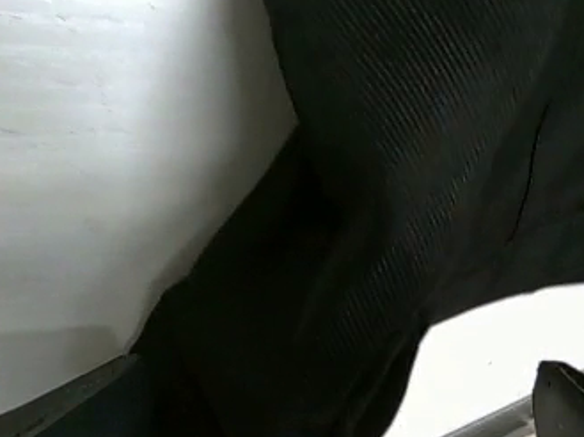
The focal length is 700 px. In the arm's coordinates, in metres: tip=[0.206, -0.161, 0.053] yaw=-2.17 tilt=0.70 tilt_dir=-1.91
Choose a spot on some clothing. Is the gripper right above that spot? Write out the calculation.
Clothing: at (520, 77)
Spot straight below the gripper: (312, 349)
Gap right in the image ≈ 0.051 m
Gap up in the image ≈ 0.051 m
Image right, in the arm's axes = (cos(yaw), sin(yaw)) = (cos(-2.17), sin(-2.17)) = (-0.564, -0.826)
Image up, in the arm's axes = (-sin(yaw), cos(yaw)) = (0.826, -0.564)
Move = gap right × image right + gap up × image up = 0.051 × (-0.564, -0.826) + 0.051 × (0.826, -0.564) = (0.013, -0.071) m
Target = tip + move = (0.206, -0.161) + (0.013, -0.071) = (0.219, -0.232) m
Length of the move = √(0.013² + (-0.071)²) = 0.072 m
Lined up (within 0.02 m)? 0.072 ≥ 0.02, so no
